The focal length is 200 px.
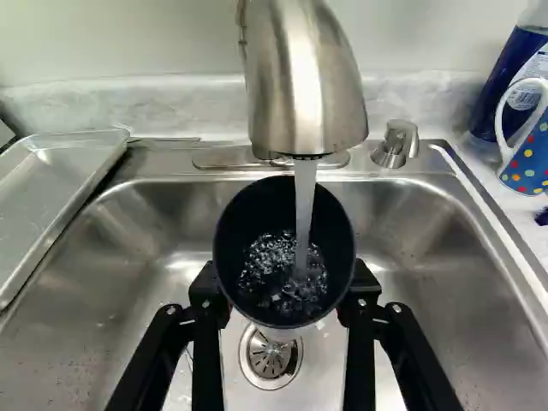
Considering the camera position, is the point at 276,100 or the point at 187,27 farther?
the point at 187,27

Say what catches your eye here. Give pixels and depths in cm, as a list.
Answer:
- tray (56, 193): 31.0 cm

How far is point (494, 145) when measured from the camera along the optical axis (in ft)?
1.019

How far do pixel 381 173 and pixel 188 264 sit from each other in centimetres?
40.9

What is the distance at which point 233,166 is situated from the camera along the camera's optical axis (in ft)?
1.072

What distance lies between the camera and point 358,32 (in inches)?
11.63

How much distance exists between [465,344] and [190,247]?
0.478m

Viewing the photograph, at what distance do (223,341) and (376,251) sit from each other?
0.336 meters

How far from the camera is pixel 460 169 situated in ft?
1.036

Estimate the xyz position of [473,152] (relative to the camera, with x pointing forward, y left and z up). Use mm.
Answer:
(336, -322, 103)

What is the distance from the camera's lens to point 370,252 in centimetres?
41.6

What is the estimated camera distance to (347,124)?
7.7 centimetres

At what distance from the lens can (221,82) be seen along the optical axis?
0.333 metres

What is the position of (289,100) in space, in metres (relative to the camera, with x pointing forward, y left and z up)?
(0.078, -0.003, 0.043)

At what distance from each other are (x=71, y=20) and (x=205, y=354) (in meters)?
0.487

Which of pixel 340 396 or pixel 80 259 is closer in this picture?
pixel 80 259

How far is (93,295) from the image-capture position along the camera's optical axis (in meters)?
0.282
